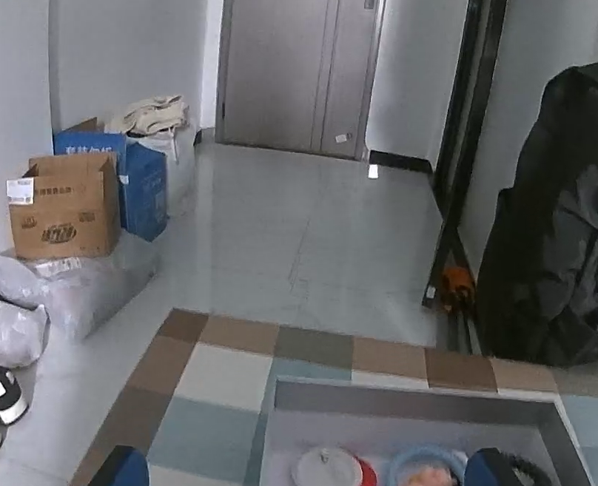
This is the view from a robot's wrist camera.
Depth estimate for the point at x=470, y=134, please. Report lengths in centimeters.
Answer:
100
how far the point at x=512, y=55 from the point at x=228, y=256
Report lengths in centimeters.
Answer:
104
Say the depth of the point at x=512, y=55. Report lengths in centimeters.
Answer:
113
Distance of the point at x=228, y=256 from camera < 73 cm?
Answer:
No
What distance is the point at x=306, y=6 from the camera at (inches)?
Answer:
87
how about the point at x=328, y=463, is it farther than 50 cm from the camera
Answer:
No
